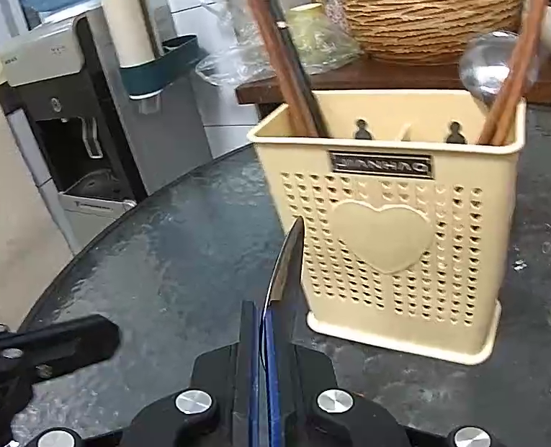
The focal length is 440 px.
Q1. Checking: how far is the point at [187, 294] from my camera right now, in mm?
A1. 385mm

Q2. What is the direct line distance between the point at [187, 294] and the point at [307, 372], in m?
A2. 0.305m

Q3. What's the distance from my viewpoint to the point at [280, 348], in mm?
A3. 100mm

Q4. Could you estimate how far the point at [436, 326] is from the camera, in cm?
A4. 25.6cm

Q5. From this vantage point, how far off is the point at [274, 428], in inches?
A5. 3.1in

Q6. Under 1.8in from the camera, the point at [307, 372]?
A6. no

